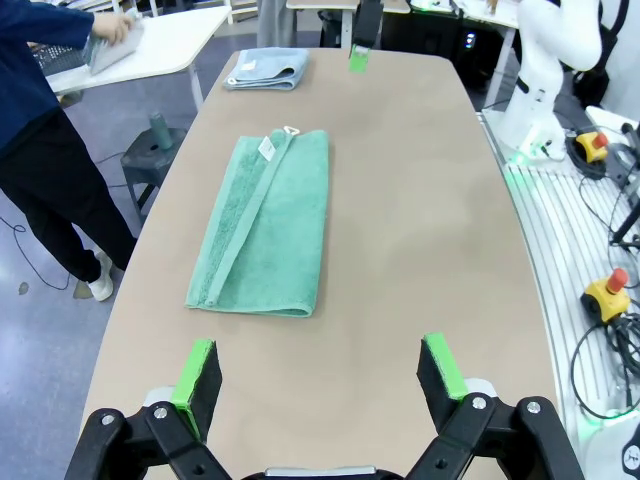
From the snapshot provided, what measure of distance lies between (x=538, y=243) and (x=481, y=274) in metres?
0.313

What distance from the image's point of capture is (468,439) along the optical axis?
8.0cm

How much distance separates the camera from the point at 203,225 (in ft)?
1.749

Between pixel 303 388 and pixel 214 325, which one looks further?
pixel 214 325

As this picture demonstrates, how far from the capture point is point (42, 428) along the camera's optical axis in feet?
3.541

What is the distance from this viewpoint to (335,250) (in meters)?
0.502

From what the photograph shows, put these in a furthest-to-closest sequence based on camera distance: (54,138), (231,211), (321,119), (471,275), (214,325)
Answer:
(54,138) > (321,119) > (231,211) > (471,275) > (214,325)

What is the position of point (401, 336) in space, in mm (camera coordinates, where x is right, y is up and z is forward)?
(100, -109, 425)

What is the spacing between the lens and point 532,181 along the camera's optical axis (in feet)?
2.564

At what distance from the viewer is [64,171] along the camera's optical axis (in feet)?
2.659

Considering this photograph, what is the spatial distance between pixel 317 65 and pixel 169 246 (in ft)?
1.928

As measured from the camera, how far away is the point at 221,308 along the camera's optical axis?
448 millimetres

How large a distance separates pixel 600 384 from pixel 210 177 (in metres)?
0.799

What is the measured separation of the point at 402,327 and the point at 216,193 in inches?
14.02

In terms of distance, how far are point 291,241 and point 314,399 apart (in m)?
0.220

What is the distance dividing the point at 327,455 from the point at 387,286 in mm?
225

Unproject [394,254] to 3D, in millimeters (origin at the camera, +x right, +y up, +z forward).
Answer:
(104, -11, 495)

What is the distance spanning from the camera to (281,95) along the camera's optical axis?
741 millimetres

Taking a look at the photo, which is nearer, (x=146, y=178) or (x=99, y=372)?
(x=99, y=372)

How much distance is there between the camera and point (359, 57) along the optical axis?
43.2 centimetres

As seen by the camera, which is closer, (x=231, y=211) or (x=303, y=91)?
(x=231, y=211)

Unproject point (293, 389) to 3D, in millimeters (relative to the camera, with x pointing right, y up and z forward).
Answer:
(-29, -162, 390)

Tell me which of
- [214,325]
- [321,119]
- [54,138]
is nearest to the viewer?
[214,325]
